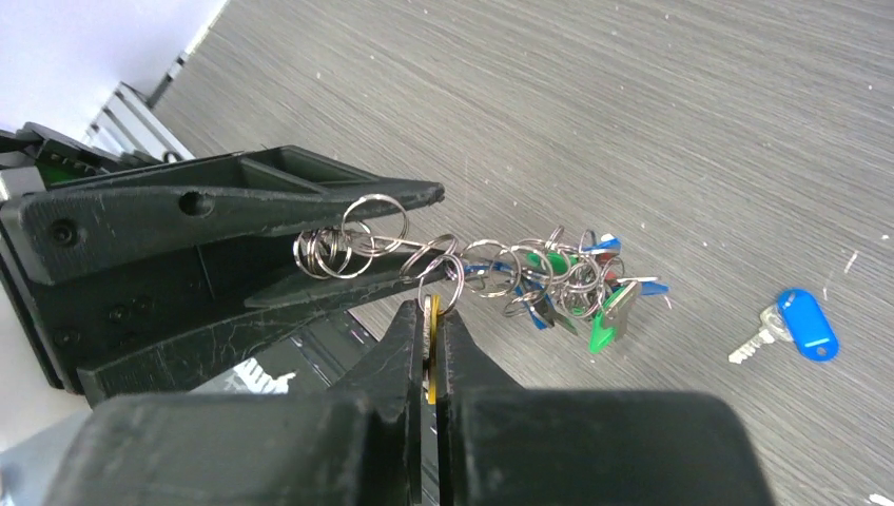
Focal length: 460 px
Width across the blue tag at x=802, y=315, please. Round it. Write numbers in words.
two centimetres
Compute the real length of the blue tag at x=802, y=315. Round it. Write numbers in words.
five centimetres
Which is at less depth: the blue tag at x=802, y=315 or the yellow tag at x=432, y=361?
the yellow tag
